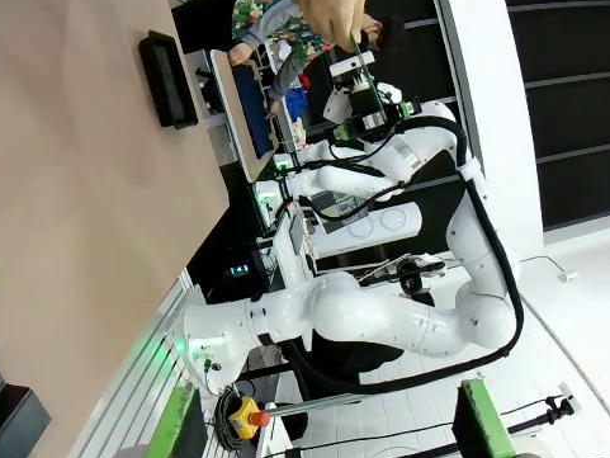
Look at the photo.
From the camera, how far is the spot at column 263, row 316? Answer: roughly 962mm
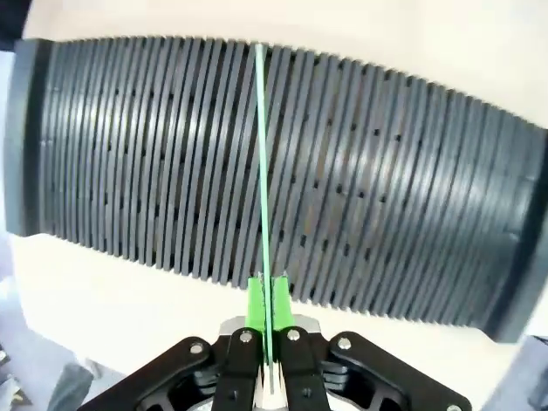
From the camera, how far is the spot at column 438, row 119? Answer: roughly 193mm
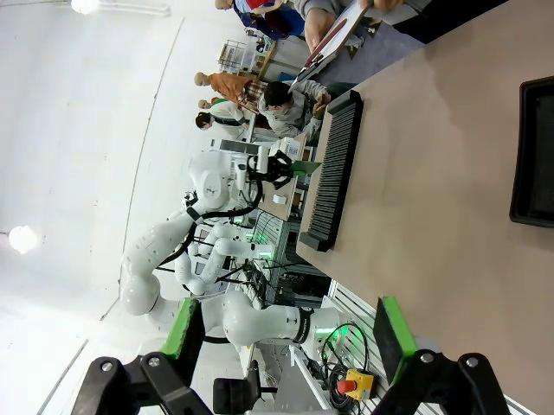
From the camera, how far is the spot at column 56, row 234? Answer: roughly 4430mm
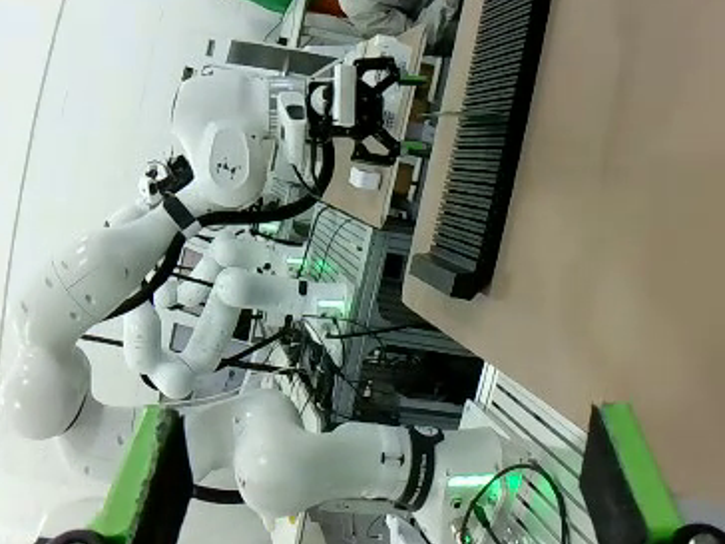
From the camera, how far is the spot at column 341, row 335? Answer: roughly 2085mm
